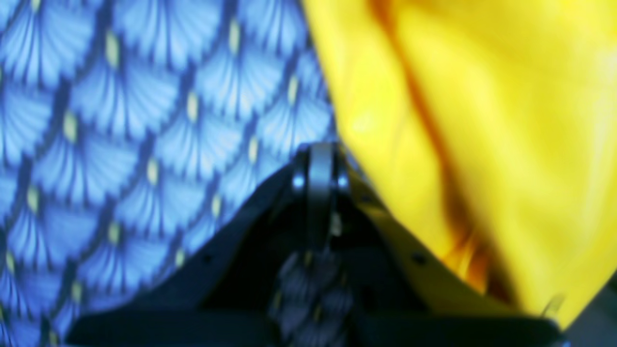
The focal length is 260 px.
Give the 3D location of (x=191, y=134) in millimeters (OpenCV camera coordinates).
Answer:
(-46, -16, 98)

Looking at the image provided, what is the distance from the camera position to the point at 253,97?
10.0 centimetres

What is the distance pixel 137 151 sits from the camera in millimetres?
95

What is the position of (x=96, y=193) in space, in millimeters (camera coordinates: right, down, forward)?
(-80, 6, 96)

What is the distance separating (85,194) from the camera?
0.310 ft

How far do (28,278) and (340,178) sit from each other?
0.413ft

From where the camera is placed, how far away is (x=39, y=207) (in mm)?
92

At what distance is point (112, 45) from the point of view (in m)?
0.082

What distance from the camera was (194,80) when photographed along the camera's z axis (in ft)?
0.303

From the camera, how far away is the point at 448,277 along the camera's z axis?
2.39 inches

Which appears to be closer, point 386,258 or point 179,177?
point 386,258

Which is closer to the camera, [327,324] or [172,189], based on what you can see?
[172,189]

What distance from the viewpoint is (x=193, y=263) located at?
0.063 meters

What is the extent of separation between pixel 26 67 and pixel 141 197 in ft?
0.170

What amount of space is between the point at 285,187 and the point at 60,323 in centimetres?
11.2

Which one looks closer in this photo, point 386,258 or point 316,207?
point 386,258

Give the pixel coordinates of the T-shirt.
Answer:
(481, 120)

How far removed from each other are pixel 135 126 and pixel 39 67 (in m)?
0.030
